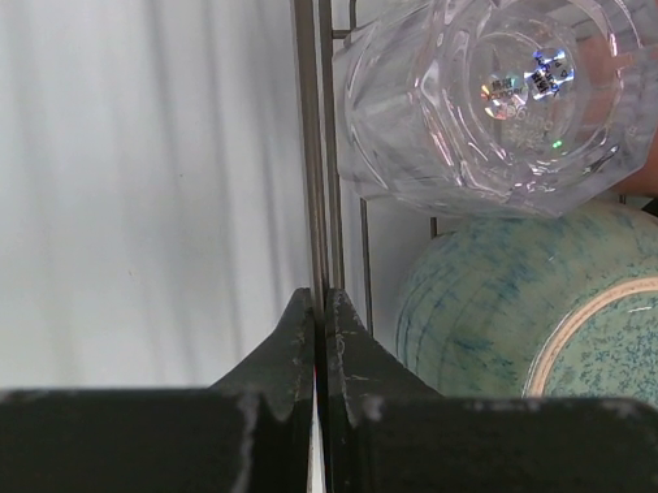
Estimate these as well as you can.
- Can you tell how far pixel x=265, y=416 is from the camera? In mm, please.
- Looks like 39 millimeters.
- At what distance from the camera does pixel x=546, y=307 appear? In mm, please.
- Roughly 138 millimeters.
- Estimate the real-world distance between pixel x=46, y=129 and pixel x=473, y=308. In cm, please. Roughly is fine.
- Around 18 centimeters.
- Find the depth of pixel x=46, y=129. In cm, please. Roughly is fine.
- Close to 20 centimeters.
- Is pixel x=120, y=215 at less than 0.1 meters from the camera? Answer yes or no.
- No.
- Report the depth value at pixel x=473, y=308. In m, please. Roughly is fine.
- It's about 0.15 meters away.
